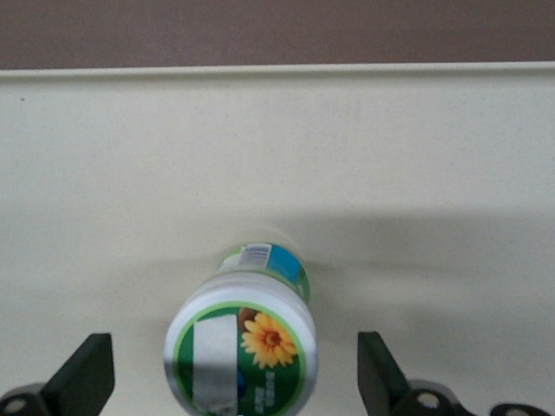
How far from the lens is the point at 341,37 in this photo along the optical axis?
0.211 meters

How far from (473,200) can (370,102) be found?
0.241ft

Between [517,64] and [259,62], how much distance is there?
12.8 cm

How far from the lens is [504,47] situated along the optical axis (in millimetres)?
208

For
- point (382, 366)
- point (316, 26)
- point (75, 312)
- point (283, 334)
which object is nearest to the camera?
point (382, 366)

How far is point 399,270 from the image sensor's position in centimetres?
22.4

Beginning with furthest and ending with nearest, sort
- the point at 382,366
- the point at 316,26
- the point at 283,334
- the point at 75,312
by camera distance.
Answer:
the point at 75,312, the point at 316,26, the point at 283,334, the point at 382,366

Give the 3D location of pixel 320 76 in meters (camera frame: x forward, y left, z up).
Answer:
(0.213, -0.022, 0.068)

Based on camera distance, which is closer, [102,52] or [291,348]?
[291,348]

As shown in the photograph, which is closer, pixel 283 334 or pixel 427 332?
pixel 283 334

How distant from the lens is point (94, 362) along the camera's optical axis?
124mm

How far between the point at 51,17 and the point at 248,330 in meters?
0.199

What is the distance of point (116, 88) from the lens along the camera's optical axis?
0.219 m

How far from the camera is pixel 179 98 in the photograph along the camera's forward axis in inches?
8.58

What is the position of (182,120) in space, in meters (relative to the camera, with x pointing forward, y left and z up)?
(0.219, 0.051, 0.047)

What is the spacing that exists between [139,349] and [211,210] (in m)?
0.091

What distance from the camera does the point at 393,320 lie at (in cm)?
22.7

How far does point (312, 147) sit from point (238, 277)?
9.3cm

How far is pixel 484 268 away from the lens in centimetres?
22.1

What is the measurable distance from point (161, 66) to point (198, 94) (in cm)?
2.5

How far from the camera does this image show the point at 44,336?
238 millimetres

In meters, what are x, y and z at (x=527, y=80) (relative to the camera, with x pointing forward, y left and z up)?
(0.208, -0.125, 0.064)
